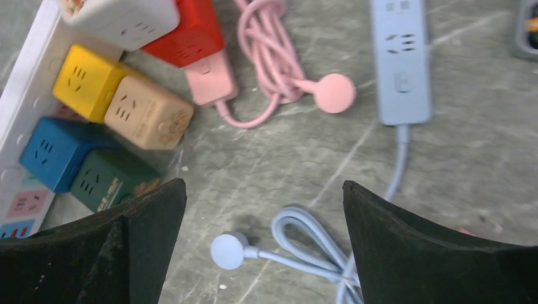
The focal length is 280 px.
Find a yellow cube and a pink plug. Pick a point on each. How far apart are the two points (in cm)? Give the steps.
Yellow cube: pixel (92, 74), depth ~ 26.5 cm
Pink plug: pixel (333, 90), depth ~ 25.4 cm
Gap across the image ~ 23.2 cm
Depth gap = 26.5 - 25.4 = 1.1 cm
Distance = sqrt(gap across the image**2 + depth gap**2) = sqrt(23.2**2 + 1.1**2) = 23.2 cm
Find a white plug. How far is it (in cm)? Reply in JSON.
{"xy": [129, 22], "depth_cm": 19.3}
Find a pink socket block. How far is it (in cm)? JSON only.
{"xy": [28, 201], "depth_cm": 31.9}
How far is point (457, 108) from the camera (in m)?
0.269
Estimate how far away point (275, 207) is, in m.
0.303
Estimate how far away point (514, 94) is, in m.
0.260
